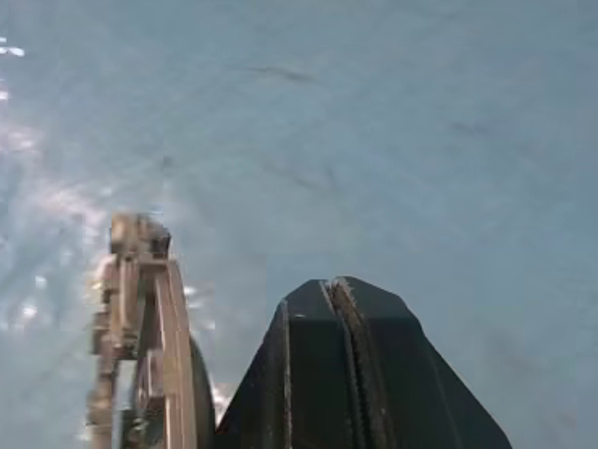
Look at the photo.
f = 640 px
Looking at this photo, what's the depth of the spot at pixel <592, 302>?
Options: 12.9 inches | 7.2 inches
7.2 inches

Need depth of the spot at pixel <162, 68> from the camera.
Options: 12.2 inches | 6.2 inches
12.2 inches

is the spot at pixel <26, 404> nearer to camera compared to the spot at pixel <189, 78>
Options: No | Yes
Yes

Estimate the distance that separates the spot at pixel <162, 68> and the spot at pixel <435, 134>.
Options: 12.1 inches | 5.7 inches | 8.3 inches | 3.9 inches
5.7 inches

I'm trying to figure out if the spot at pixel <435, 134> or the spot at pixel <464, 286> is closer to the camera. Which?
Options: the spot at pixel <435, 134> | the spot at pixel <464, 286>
the spot at pixel <464, 286>

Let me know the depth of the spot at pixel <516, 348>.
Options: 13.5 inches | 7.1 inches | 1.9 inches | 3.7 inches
7.1 inches

